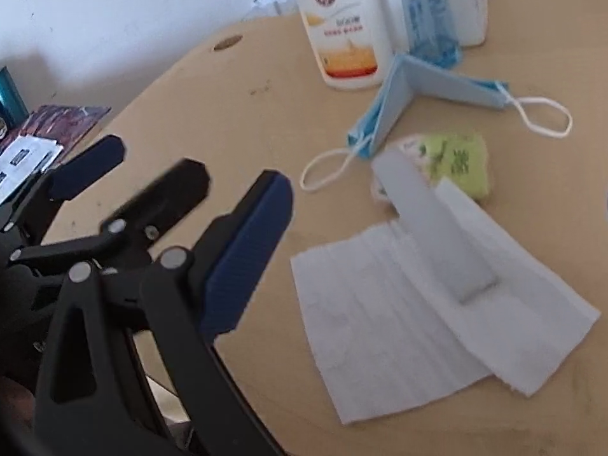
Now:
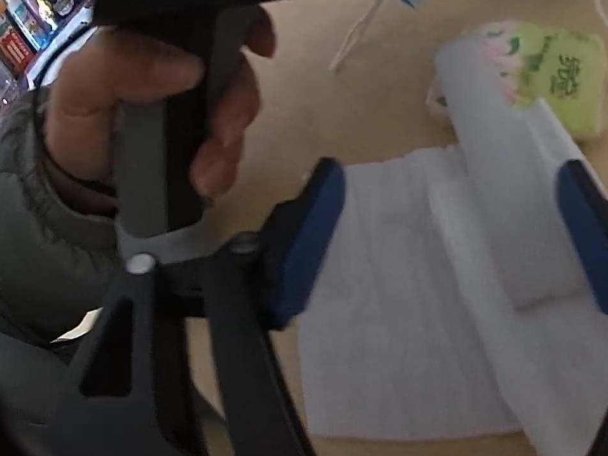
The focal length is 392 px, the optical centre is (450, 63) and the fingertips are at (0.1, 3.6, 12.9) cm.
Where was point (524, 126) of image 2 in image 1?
[437, 197]
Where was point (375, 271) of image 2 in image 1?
[360, 304]
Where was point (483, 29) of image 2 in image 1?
[399, 143]
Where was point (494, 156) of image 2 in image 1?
[424, 217]
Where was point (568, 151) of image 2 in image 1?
[472, 207]
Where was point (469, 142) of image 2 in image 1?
[406, 213]
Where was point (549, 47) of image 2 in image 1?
[446, 147]
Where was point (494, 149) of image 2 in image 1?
[423, 213]
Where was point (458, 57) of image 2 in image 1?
[387, 164]
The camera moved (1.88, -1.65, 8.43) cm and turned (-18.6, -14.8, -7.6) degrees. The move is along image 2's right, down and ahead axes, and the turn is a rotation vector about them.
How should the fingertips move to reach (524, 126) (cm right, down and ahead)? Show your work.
Match in image 1: (437, 197)
Lens distortion: too large to triangulate
Depth ≈ 13.8 cm
Right of the camera = (x − centre x) × depth / focal length = (524 − 450) × 13.8 / 392 = 2.6 cm
Down from the camera = (y − centre y) × depth / focal length = (126 − 63) × 13.8 / 392 = 2.2 cm
From the fingertips = (right, down, depth) − fingertips = (2.6, 2.2, 13.8) − (0.1, 3.6, 12.9) = (2.5, -1.4, 0.9) cm
Between the fingers? maybe
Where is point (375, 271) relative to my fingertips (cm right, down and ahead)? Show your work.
Match in image 1: (360, 304)
Lens distortion: too large to triangulate
Depth ≈ 12.7 cm
Right of the camera ≈ -2.7 cm
Down from the camera ≈ 7.6 cm
From the fingertips = (right, down, depth) − fingertips = (-2.7, 7.6, 12.7) − (0.1, 3.6, 12.9) = (-2.8, 4.0, -0.2) cm
Between the fingers? no
